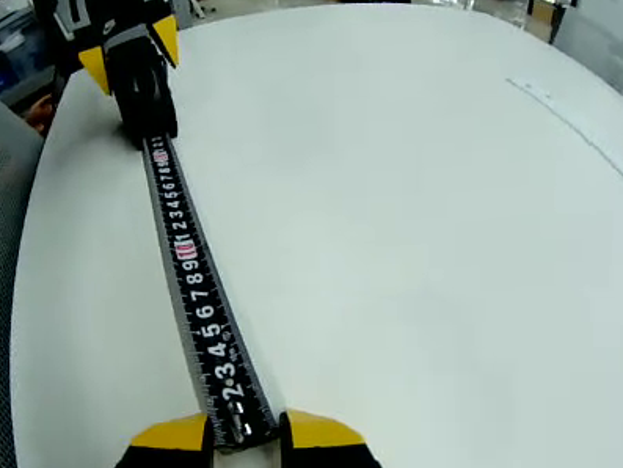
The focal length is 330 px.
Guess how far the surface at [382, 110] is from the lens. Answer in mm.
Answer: Roughly 280 millimetres from the viewpoint.
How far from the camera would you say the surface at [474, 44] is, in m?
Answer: The camera is 0.478 metres from the surface at [474, 44].
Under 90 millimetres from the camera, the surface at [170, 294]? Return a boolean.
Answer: false
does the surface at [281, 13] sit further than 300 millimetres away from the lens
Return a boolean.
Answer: true
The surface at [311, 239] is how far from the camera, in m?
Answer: The surface at [311, 239] sits about 0.184 metres away.
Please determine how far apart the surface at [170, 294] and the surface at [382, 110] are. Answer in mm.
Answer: Somewhere around 232 millimetres.
